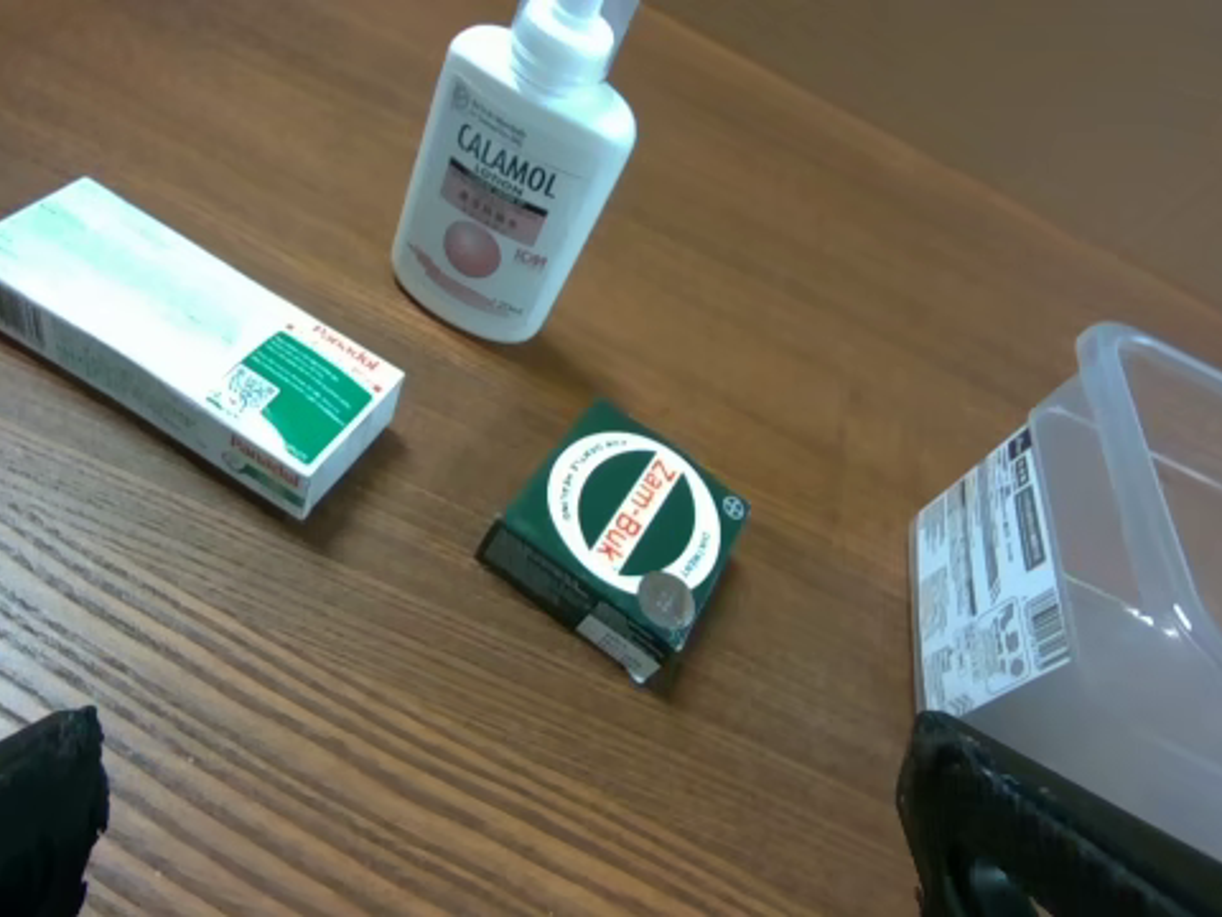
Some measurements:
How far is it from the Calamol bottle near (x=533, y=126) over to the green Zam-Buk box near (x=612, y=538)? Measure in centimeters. 12.2 cm
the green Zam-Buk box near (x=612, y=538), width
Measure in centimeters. 6.2 cm
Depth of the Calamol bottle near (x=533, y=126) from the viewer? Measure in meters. 0.239 m
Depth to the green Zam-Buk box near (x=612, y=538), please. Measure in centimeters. 24.0 cm
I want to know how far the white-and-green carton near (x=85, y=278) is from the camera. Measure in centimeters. 23.2 cm
